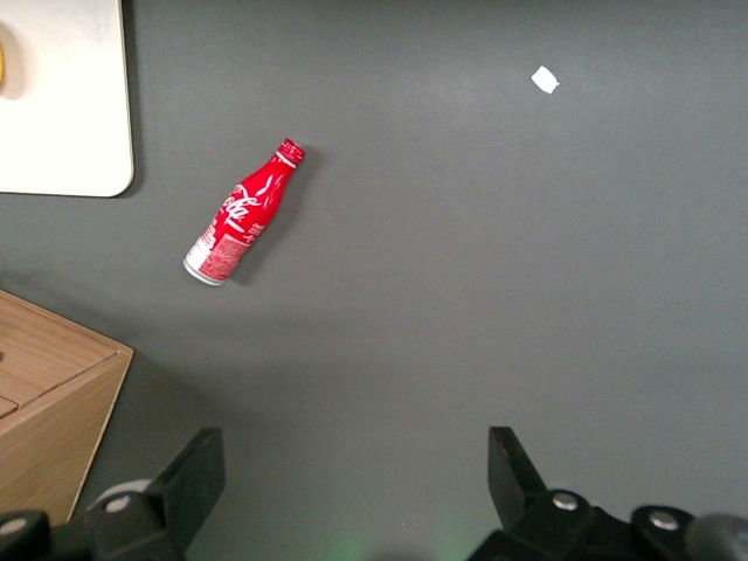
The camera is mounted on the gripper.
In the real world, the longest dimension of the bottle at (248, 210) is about 190 millimeters.
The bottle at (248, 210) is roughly 52 millimeters across.
